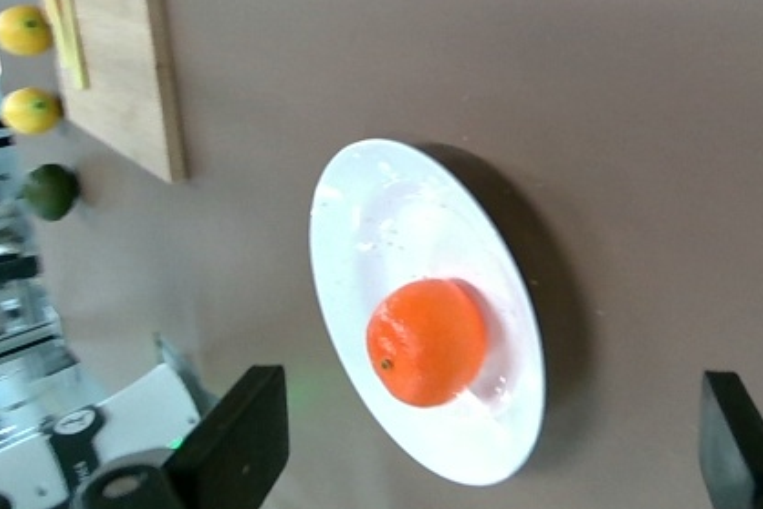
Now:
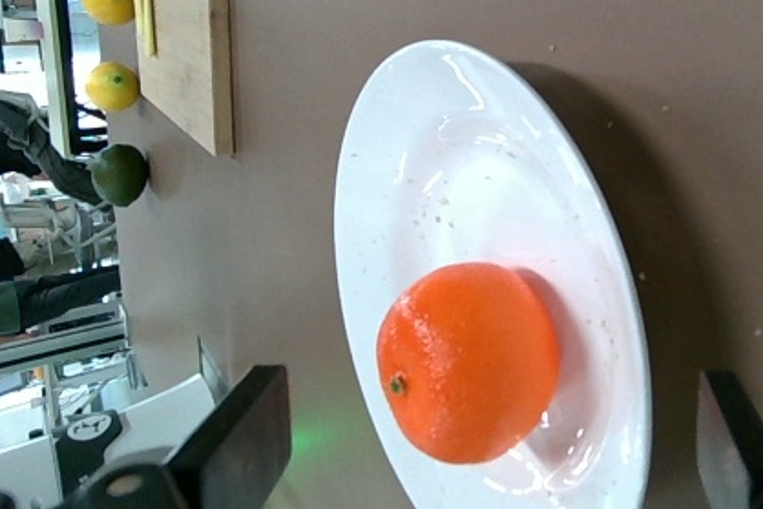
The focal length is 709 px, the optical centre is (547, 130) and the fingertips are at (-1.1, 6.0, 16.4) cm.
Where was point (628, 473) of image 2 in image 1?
[534, 399]
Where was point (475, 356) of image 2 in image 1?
[435, 341]
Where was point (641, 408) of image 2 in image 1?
[538, 360]
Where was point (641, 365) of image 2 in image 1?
[536, 340]
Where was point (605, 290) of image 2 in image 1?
[511, 292]
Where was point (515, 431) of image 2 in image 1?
[463, 383]
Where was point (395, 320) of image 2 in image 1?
[378, 323]
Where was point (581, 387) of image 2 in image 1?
[501, 351]
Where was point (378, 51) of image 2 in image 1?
[330, 118]
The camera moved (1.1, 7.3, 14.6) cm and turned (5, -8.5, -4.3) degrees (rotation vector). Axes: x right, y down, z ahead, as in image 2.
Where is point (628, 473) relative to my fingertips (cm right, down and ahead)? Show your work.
In image 1: (534, 399)
Lens distortion: small, but the shift is too small to rely on once the turn is undone
Estimated depth ≈ 22.0 cm
Right of the camera = (x - centre x) * depth / focal length = (628 - 547) * 22.0 / 709 = 2.5 cm
Down from the camera = (y - centre y) * depth / focal length = (473 - 130) * 22.0 / 709 = 10.6 cm
From the fingertips = (right, down, depth) - fingertips = (2.5, 10.6, 22.0) - (-1.1, 6.0, 16.4) = (3.6, 4.6, 5.6) cm
Is that point where the fingertips would close? no
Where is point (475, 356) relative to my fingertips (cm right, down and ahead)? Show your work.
In image 1: (435, 341)
Lens distortion: small
Without the rotation = (435, 341) rotated by (-5, 8.5, 4.3) degrees = (521, 402)
Shift in x = 521 - 475 = 46 px
Pixels from centre = 521 - 547 = -26 px
Depth = (focal length * move right - pixels from centre * move ahead) / shift = (709 * 1.1 - (-26) * 14.6) / 46 = (779.9 - (-379.6)) / 46 = 1159.5 / 46 = 25.2 cm
Right of the camera = (x - centre x) * depth / focal length = (475 - 547) * 25.2 / 709 = -2.6 cm
Down from the camera = (y - centre y) * depth / focal length = (356 - 130) * 25.2 / 709 = 8.0 cm
From the fingertips = (right, down, depth) - fingertips = (-2.6, 8.0, 25.2) - (-1.1, 6.0, 16.4) = (-1.5, 2.0, 8.8) cm
Is that point where the fingertips would close? no
